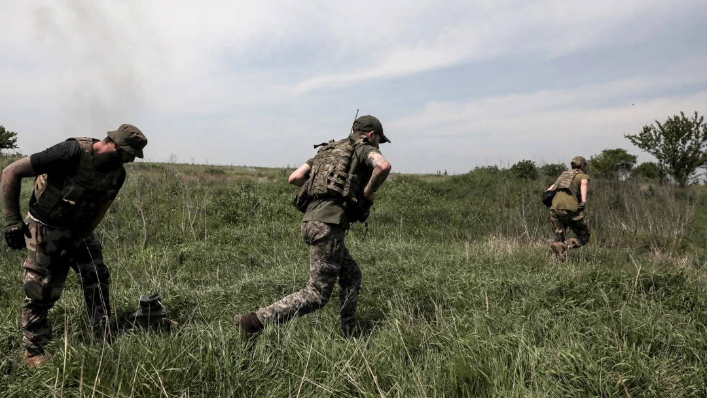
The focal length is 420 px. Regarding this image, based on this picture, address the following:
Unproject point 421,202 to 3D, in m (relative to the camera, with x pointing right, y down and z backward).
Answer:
(2.10, 0.11, -12.94)

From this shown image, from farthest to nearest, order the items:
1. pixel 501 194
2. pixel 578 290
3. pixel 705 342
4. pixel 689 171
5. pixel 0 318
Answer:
1. pixel 689 171
2. pixel 501 194
3. pixel 578 290
4. pixel 0 318
5. pixel 705 342

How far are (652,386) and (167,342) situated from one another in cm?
268

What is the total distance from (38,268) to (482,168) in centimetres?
1678

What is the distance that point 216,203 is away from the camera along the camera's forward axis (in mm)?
9492

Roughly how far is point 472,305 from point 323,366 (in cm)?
184

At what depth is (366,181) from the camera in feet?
11.1

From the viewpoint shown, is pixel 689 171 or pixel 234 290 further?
pixel 689 171

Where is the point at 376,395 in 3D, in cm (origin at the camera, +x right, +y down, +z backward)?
(12, 101, -216)

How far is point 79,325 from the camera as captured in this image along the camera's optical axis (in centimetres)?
330

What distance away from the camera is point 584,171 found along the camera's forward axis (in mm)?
6824

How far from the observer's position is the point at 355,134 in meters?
3.45

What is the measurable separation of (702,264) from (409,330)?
22.1 ft

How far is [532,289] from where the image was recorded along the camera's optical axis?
4051 mm

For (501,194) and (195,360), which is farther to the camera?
(501,194)

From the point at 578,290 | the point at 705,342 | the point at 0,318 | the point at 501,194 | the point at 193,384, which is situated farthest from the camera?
the point at 501,194

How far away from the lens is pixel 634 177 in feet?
45.5

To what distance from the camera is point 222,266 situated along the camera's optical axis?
18.7 ft

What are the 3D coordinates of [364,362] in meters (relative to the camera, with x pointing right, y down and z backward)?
(0.06, 0.89, -2.30)

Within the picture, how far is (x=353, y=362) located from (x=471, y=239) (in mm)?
6670

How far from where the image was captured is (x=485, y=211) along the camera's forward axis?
12.0 metres

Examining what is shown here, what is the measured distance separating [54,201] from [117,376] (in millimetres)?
1554

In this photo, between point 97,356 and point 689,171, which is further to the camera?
point 689,171
